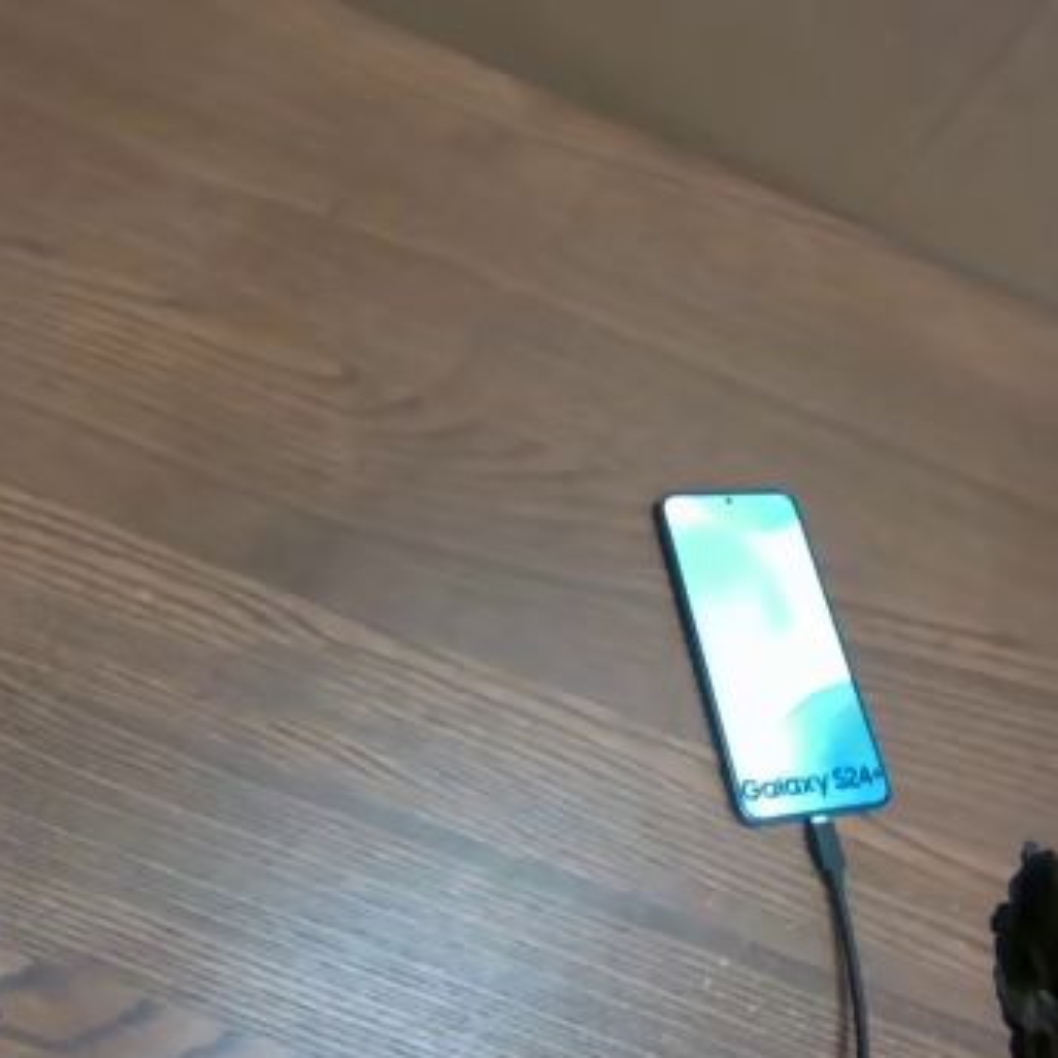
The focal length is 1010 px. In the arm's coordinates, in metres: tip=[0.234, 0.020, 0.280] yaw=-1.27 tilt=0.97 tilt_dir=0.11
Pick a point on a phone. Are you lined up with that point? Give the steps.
Phone: at (784, 697)
Where the gripper would land, going straight down: (238, 1039)
Gap right in the picture ~ 0.224 m
Gap up in the picture ~ 0.141 m
Picture right, in the arm's axes = (cos(yaw), sin(yaw)) = (cos(-1.27), sin(-1.27)) = (0.296, -0.955)
Picture up, in the arm's axes = (-sin(yaw), cos(yaw)) = (0.955, 0.296)
Move = gap right * picture right + gap up * picture up = 0.224 * (0.296, -0.955) + 0.141 * (0.955, 0.296) = (0.201, -0.172) m
Target = tip + move = (0.234, 0.020) + (0.201, -0.172) = (0.435, -0.152) m
Distance to move = sqrt(0.201**2 + (-0.172)**2) = 0.265 m
Lined up (within 0.02 m)? 0.265 >= 0.02, so no
